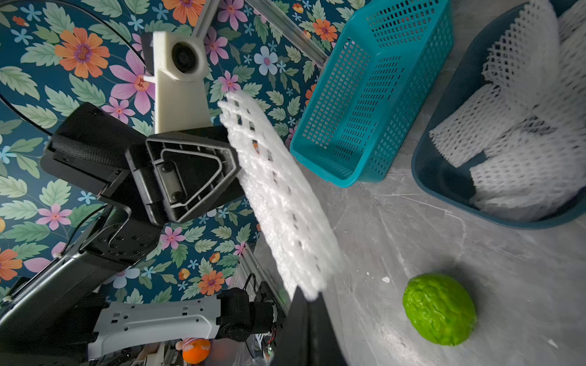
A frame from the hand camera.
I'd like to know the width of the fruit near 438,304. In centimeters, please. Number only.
7.1
